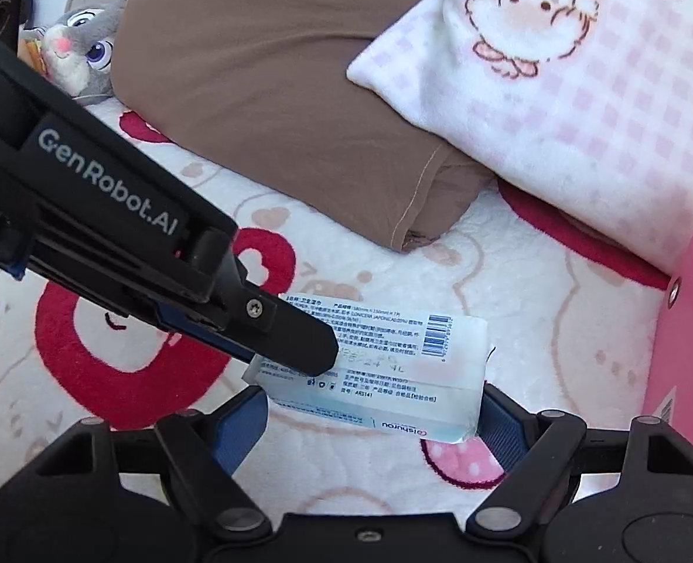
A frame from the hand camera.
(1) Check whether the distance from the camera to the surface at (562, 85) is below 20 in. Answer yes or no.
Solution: Yes
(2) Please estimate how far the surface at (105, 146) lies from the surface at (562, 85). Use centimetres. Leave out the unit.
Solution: 30.2
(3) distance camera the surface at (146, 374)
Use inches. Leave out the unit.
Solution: 10.8
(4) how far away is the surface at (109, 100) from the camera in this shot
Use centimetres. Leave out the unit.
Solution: 65.8
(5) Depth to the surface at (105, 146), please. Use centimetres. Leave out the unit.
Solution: 6.6
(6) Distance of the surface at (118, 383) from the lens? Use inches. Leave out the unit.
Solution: 10.5
